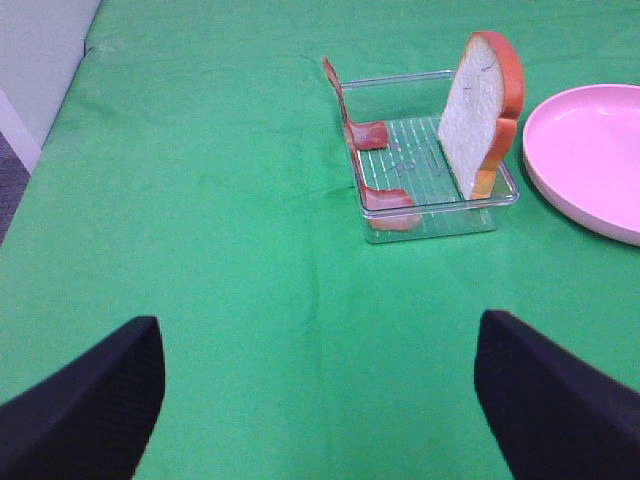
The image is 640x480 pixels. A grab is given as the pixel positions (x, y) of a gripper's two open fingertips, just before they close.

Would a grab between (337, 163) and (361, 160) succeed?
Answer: Yes

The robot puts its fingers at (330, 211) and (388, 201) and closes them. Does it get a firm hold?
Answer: Yes

